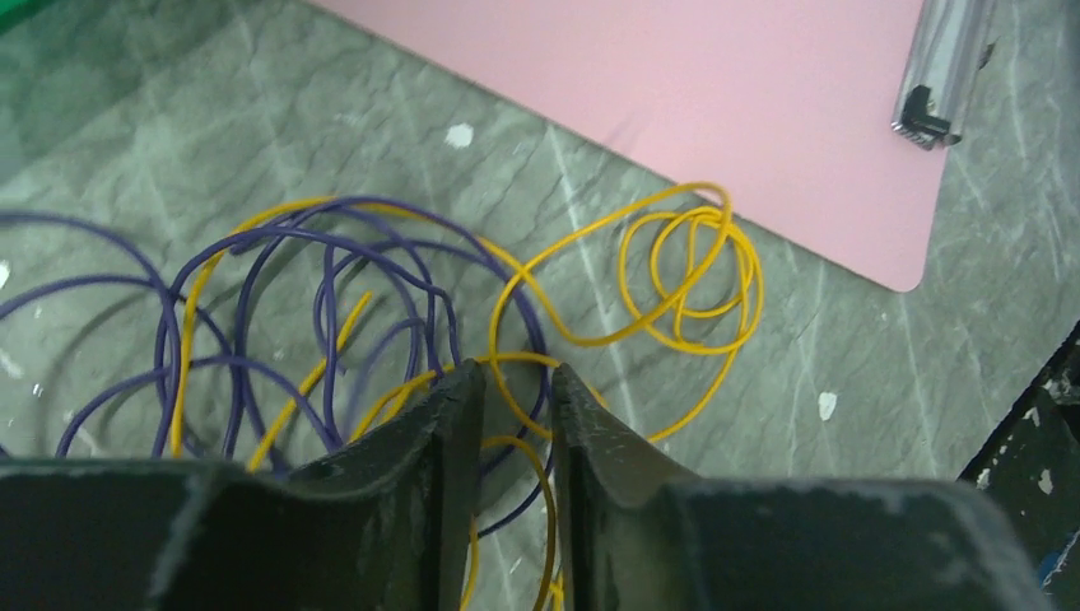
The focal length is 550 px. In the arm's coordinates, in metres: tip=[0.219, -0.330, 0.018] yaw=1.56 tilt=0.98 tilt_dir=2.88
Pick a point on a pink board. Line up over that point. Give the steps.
Pink board: at (736, 92)
Going straight down, the gripper lands at: (505, 371)
Gap right in the picture ≈ 0.078 m
Gap up in the picture ≈ 0.093 m
Picture right, in the arm's axes = (cos(yaw), sin(yaw)) = (cos(1.56), sin(1.56)) = (0.011, 1.000)
Picture up, in the arm's axes = (-sin(yaw), cos(yaw)) = (-1.000, 0.011)
Move = gap right × picture right + gap up × picture up = 0.078 × (0.011, 1.000) + 0.093 × (-1.000, 0.011) = (-0.092, 0.079) m
Target = tip + move = (0.219, -0.330) + (-0.092, 0.079) = (0.127, -0.251) m
Length of the move = √((-0.092)² + 0.079²) = 0.121 m
Already lined up (within 0.02 m)? 0.121 ≥ 0.02, so no
